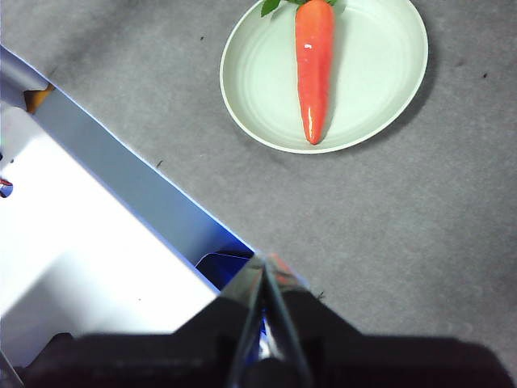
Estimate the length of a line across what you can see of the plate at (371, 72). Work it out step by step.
Real size ≈ 19.3 cm
Opposite edges: (220, 77), (423, 77)
Apparent size = 423 - 220 = 203 px
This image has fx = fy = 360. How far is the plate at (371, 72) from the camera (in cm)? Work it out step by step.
Distance = focal length · real size / apparent size = 360 · 19.3 / 203 = 34.2 cm
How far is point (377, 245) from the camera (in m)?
0.314
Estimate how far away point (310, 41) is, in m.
0.344
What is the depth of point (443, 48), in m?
0.348
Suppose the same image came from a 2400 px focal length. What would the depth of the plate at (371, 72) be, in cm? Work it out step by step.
Distance = focal length · real size / apparent size = 2400 · 19.3 / 203 = 228.2 cm
